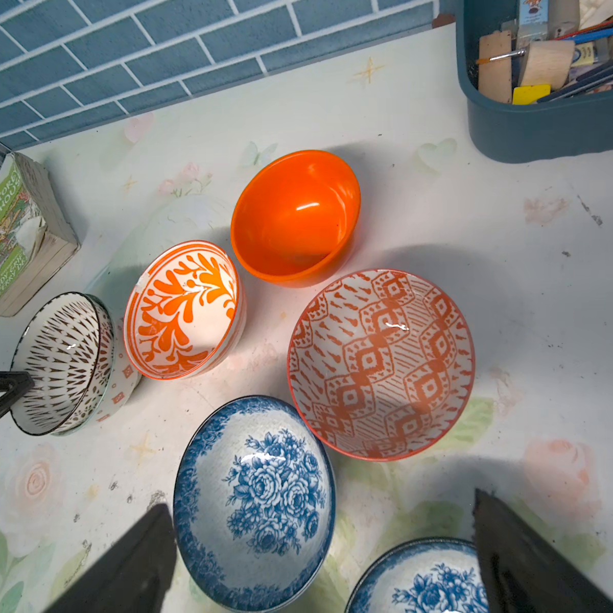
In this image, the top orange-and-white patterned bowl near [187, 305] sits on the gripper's left.
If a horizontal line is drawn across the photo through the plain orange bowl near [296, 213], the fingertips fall below it.
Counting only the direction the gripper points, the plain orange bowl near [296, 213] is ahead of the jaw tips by 265 mm.
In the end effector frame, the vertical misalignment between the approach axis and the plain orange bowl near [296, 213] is 25 mm up.
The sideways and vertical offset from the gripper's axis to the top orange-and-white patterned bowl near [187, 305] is 124 mm left and 49 mm down.
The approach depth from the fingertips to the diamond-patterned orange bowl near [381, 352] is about 165 mm.
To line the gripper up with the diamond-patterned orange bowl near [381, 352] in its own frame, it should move 49 mm right and 54 mm down.
